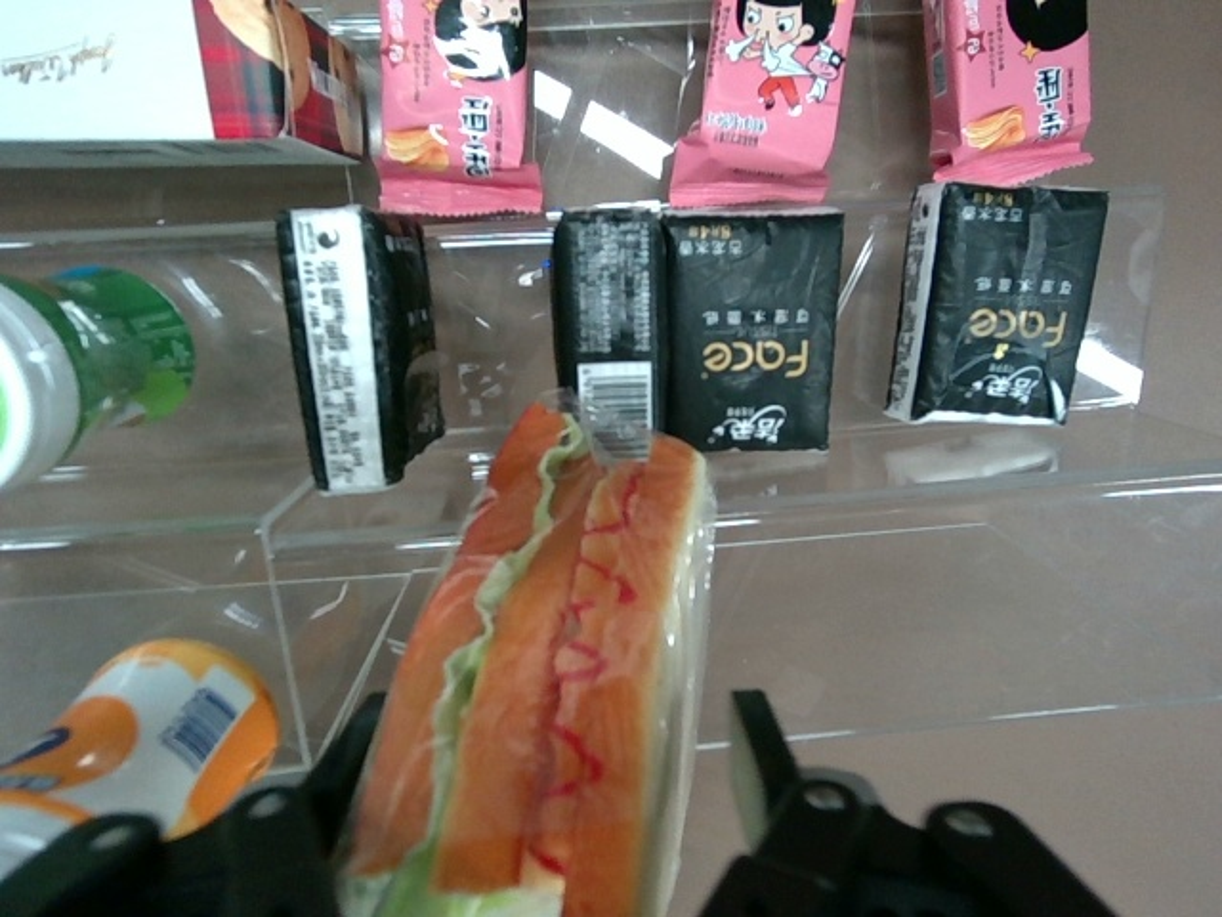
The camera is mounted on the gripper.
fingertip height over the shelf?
approximately 19.3 centimeters
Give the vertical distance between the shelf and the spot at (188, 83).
approximately 10.5 centimeters
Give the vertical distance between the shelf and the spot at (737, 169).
approximately 5.2 centimeters
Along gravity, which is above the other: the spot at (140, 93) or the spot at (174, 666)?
the spot at (174, 666)
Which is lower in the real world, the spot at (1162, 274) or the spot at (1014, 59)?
the spot at (1162, 274)
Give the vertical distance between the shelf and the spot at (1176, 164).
approximately 0.0 centimeters
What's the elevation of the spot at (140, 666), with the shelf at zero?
approximately 15.4 centimeters
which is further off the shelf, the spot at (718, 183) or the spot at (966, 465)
the spot at (966, 465)
